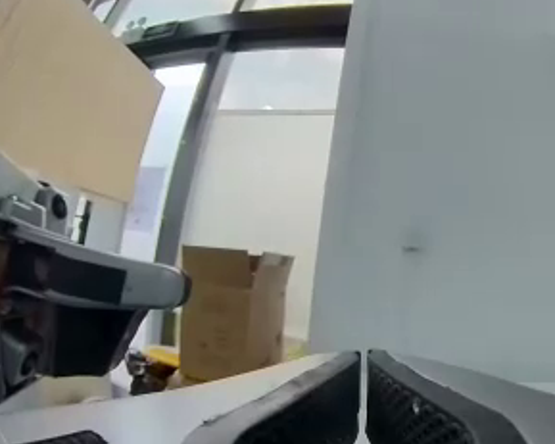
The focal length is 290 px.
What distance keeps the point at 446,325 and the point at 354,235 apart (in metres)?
0.501

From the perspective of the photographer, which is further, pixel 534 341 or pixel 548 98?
pixel 548 98

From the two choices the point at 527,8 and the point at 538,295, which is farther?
the point at 527,8

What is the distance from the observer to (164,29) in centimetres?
215.9

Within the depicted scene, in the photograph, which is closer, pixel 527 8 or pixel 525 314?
pixel 525 314

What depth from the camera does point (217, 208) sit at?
1739 mm

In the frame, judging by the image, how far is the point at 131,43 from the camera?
2.284 meters

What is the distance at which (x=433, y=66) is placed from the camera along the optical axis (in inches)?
43.70

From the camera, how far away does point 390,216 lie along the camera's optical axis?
1.068 metres

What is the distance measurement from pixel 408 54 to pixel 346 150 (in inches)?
23.27

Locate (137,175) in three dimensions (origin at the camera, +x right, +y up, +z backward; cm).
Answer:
(-73.9, 23.2, -152.3)

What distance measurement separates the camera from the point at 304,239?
4.934 ft

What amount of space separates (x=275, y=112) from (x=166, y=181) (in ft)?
2.676

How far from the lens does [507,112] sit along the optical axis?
3.136 feet

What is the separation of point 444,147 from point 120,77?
152.4 centimetres

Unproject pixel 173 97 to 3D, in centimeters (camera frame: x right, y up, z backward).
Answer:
(-77.8, 88.1, -204.7)

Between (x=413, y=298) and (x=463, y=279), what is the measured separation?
20.9 centimetres

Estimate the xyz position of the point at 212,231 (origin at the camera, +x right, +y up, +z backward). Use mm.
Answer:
(-378, -56, -1723)

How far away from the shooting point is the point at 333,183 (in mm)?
1160

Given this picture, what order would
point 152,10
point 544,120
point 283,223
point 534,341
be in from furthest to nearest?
point 152,10, point 283,223, point 544,120, point 534,341

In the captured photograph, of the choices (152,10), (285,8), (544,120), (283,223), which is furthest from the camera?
(152,10)

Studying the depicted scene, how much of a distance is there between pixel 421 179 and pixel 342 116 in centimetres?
44.7

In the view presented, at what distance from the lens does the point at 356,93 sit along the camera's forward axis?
120.8 centimetres
